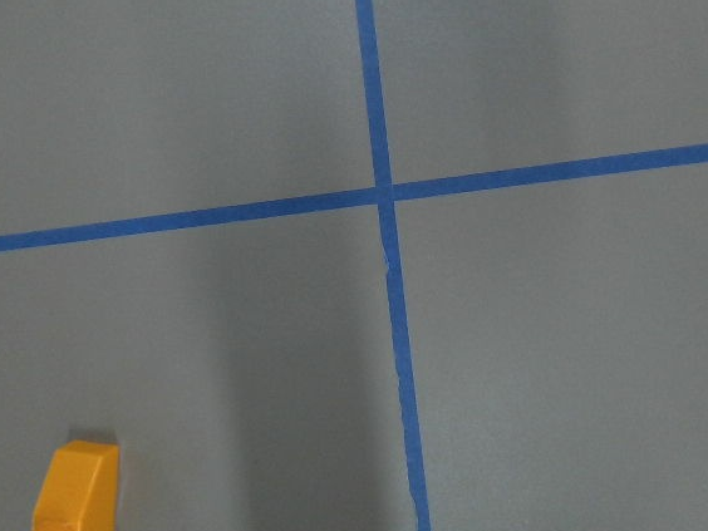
Q: How far apart are the spot at pixel x=691, y=525 and the spot at pixel x=487, y=273 in real space, point to point in centimeters?
A: Around 18.4 cm.
Q: what depth is the spot at pixel x=673, y=266 at
(Unit: centimeters)
A: Around 32.1 cm.
Q: Let me check the distance from the spot at pixel x=608, y=250 to the spot at pixel x=32, y=236. (Unit: centimeters)
A: Around 35.3 cm.
Q: What is the depth value of the spot at pixel x=487, y=273 in centimeters?
A: Around 33.6 cm.
Q: Find the difference in distance from the camera, the spot at pixel x=32, y=236 versus the spot at pixel x=608, y=250. (Unit: centimeters)
A: Around 4.9 cm.
Q: Estimate depth: the spot at pixel x=363, y=344. (Unit: centimeters)
A: Around 34.8 cm.
